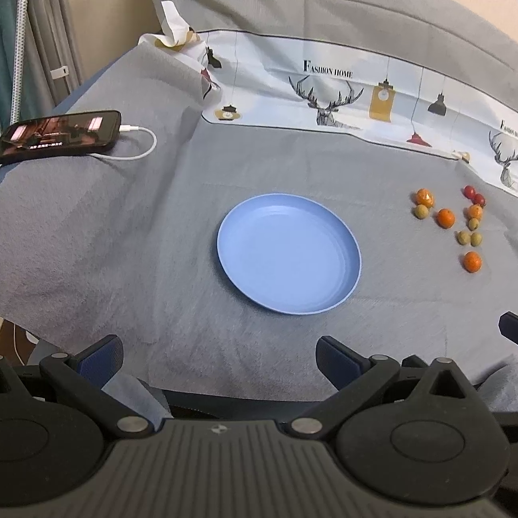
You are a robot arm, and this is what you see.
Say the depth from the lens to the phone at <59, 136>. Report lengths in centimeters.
27.9 centimeters
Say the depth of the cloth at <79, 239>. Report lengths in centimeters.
25.5 centimeters
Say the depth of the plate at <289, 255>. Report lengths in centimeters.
39.6 centimeters
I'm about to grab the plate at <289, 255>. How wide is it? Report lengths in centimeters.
19.7 centimeters
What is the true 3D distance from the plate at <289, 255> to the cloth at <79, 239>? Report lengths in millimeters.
266 millimeters
